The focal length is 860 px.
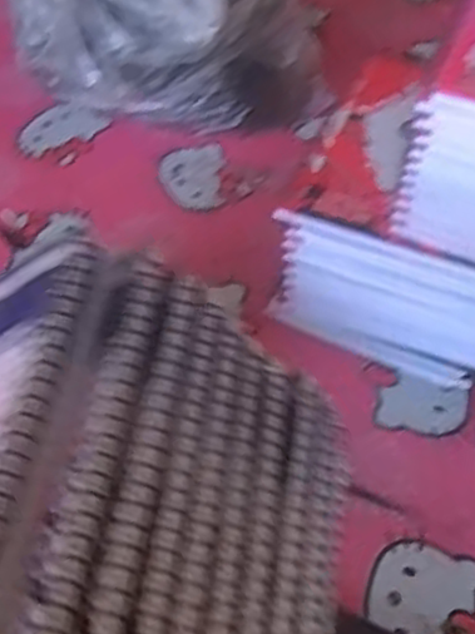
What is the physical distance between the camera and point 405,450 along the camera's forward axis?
1.970 ft

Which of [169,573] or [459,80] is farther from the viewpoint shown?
[459,80]

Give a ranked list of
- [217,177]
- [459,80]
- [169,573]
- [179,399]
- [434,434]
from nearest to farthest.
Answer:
[169,573]
[179,399]
[459,80]
[434,434]
[217,177]

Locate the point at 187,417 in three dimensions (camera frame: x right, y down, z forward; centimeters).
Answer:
(-1.6, 3.2, 27.5)

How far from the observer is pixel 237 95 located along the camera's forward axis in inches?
30.26

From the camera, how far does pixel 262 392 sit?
0.314 meters

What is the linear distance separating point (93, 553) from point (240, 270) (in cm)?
48.7

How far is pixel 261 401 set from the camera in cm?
31.2

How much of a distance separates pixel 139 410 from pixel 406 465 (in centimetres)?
37.0

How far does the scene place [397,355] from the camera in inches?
25.01

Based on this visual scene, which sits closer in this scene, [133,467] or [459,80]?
[133,467]

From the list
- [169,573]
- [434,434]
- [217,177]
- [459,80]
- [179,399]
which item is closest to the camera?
[169,573]

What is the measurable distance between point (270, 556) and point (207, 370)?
0.210 ft

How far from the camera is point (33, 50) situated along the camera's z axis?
2.589 ft

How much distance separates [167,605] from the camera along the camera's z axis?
0.238 metres

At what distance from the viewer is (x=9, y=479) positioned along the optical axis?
0.777ft

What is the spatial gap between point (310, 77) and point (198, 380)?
1.947 ft

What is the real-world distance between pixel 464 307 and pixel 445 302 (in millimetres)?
13

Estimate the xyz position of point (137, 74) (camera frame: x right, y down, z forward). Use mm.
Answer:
(-84, -204, 719)

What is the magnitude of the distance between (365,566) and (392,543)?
26 millimetres

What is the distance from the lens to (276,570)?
0.923ft

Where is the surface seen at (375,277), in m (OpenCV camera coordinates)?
(0.096, -0.028, 0.597)
